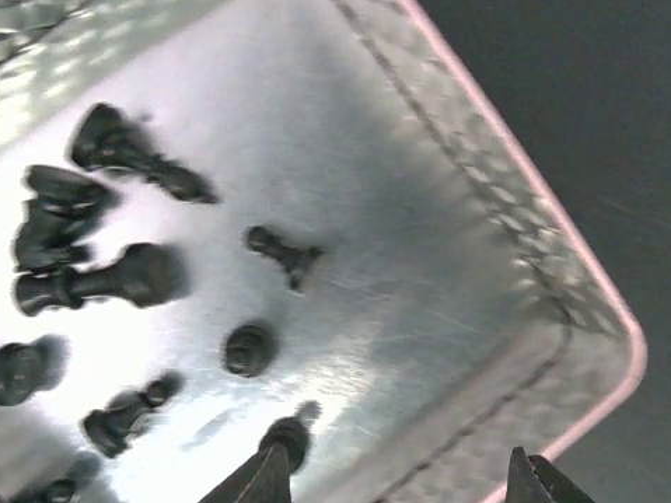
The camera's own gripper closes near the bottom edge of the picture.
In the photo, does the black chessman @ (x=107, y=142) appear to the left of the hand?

Yes

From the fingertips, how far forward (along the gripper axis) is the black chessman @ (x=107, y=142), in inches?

Approximately 2.9 in.

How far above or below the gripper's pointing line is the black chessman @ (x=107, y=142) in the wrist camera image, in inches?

About 1.8 in up.

